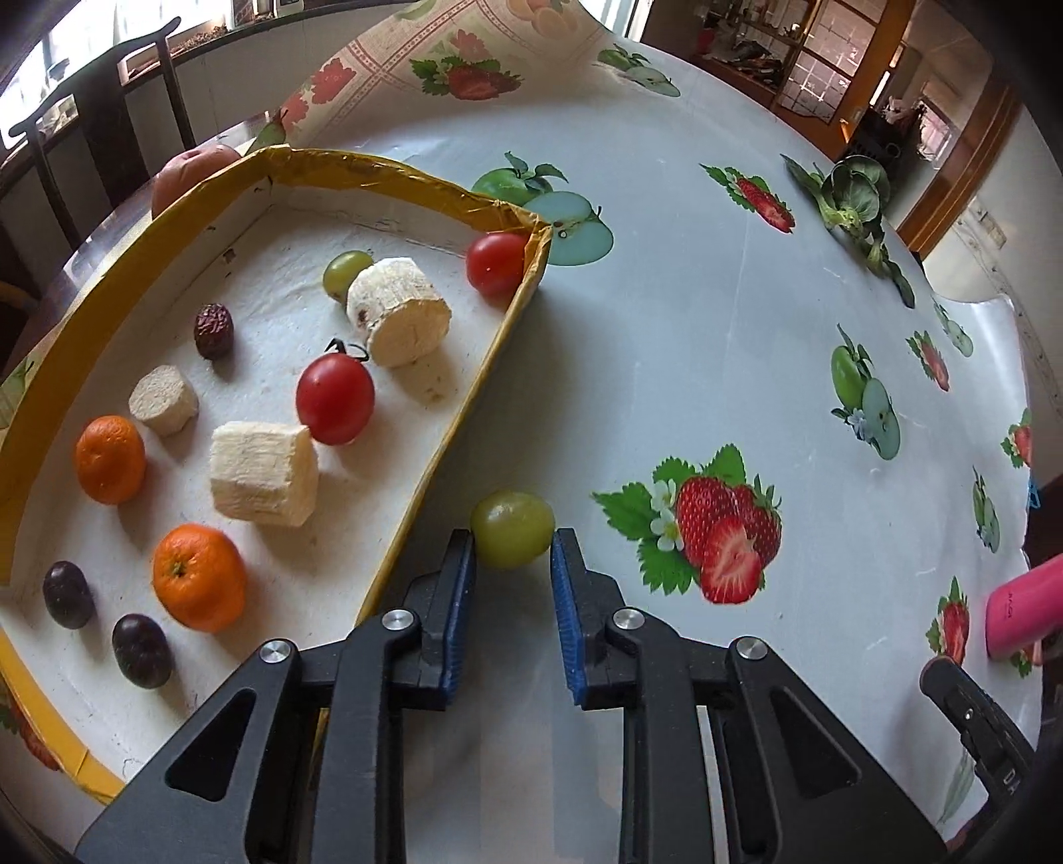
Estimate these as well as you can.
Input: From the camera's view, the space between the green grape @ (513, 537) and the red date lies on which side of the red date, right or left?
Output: right
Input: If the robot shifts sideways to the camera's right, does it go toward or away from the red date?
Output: away from
